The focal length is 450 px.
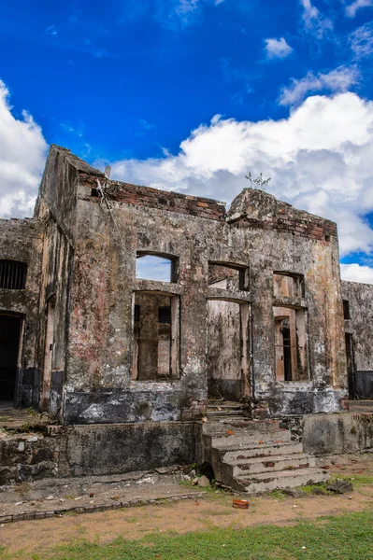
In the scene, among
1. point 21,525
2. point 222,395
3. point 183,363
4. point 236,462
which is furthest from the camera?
point 222,395

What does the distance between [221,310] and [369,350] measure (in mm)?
7418

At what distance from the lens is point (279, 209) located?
13.5 m

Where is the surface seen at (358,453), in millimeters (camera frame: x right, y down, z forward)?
(4270, 4305, 11242)

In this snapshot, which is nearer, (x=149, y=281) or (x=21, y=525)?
(x=21, y=525)

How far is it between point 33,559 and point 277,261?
27.1 ft

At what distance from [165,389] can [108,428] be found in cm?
145

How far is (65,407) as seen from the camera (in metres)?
8.45

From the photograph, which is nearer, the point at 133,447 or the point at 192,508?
the point at 192,508

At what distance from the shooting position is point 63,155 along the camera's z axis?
1089 cm

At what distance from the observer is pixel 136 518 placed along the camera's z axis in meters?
6.71

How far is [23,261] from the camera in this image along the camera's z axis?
1348 centimetres

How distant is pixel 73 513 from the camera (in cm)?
694

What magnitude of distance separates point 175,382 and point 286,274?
4.31 m

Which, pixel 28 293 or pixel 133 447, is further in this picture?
pixel 28 293

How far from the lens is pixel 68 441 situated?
828cm

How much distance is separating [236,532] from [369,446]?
679 cm

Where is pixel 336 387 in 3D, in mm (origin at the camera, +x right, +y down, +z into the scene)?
(3819, 2757, 11562)

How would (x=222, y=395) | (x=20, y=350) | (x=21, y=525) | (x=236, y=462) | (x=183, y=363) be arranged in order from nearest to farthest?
(x=21, y=525) < (x=236, y=462) < (x=183, y=363) < (x=20, y=350) < (x=222, y=395)

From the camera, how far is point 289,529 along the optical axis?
20.0 ft

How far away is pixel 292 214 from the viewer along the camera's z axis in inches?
539

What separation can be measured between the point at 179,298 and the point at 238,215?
2.58m

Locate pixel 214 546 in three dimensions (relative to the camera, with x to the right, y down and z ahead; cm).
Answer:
(35, 329, 558)
